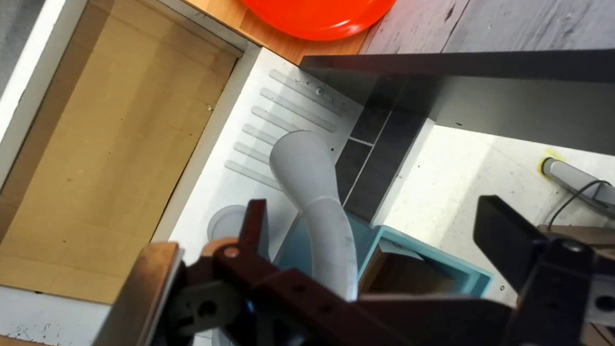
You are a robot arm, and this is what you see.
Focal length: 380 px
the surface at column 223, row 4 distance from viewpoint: 32 cm
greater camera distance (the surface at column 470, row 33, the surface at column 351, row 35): the surface at column 351, row 35
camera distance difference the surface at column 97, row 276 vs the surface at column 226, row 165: 8 cm
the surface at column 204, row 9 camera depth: 31 cm
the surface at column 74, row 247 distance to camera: 42 cm
